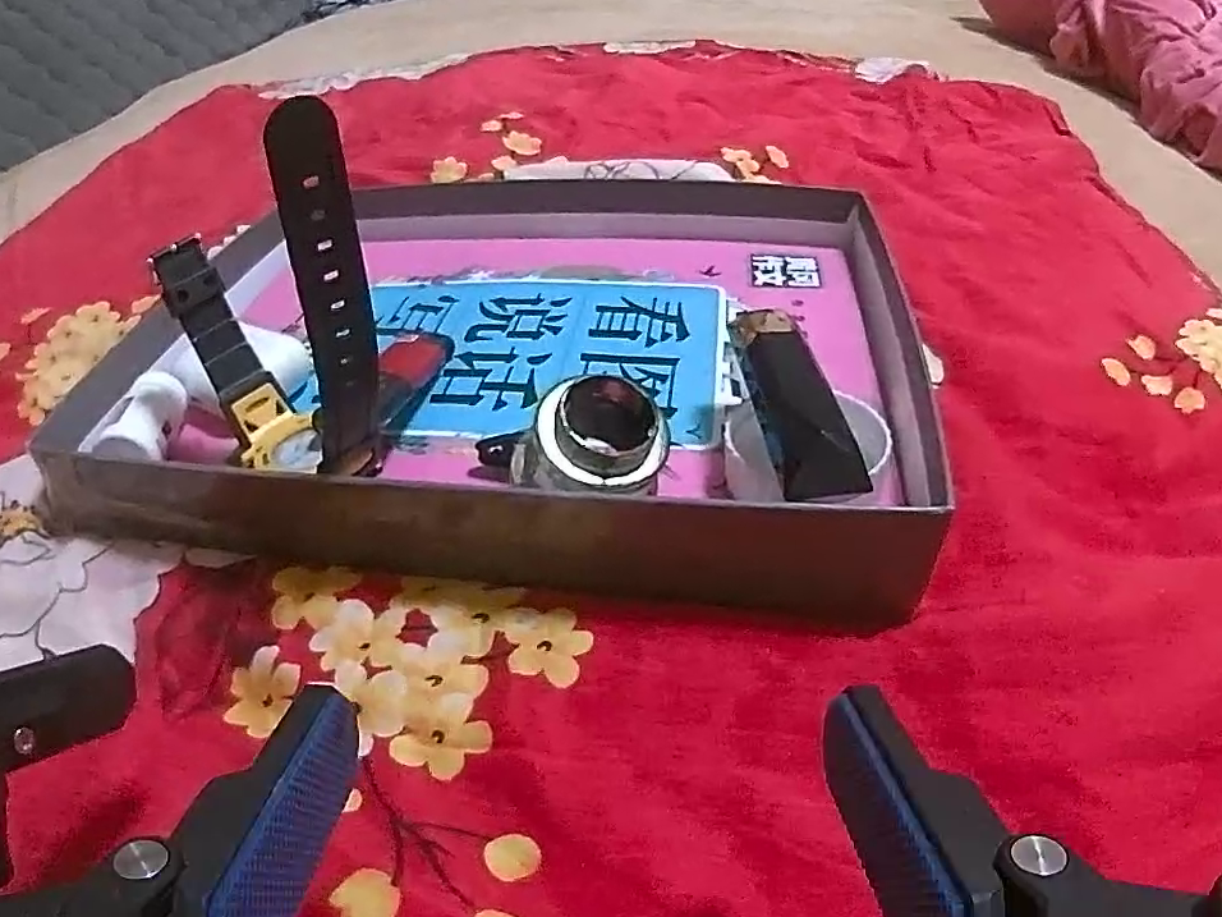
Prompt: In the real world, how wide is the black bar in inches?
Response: 0.9 in

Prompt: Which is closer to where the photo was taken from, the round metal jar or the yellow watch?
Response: the round metal jar

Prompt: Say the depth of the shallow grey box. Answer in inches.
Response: 8.1 in

